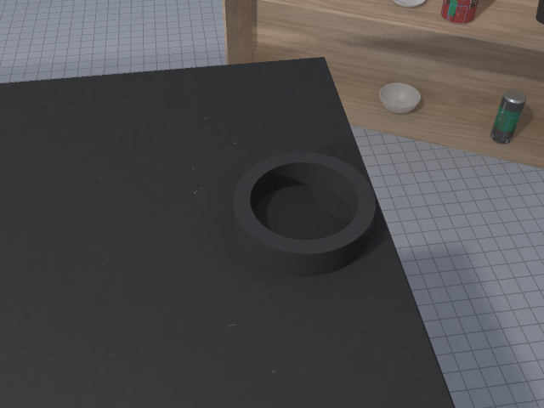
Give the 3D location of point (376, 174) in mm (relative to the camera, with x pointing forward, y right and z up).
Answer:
(1507, 251, 70)

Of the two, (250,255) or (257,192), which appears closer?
(250,255)

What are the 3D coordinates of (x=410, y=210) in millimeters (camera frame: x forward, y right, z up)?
(1425, 314, -14)

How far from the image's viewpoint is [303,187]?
0.484m

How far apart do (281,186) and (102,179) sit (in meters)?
0.139

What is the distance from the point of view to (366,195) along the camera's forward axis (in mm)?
444

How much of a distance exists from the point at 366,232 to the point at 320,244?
1.40 inches

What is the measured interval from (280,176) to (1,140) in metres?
0.237

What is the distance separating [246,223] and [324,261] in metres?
0.058

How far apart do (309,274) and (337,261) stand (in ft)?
0.066

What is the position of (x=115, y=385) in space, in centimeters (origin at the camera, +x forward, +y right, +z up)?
(36.9, -9.2, -10.6)

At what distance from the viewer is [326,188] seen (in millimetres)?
480

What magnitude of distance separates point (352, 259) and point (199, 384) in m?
0.133

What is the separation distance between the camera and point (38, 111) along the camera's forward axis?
0.548 meters

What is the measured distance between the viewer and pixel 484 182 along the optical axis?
149.0cm

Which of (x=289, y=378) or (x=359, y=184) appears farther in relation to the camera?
(x=359, y=184)

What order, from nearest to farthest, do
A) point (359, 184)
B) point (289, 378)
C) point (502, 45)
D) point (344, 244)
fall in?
point (289, 378), point (344, 244), point (359, 184), point (502, 45)

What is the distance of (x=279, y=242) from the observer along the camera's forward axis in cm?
41.4

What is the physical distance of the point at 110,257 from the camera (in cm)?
43.5

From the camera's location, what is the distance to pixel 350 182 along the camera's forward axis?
1.487 ft

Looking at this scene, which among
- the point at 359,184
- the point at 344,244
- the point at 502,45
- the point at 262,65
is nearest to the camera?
the point at 344,244

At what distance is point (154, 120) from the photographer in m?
0.540
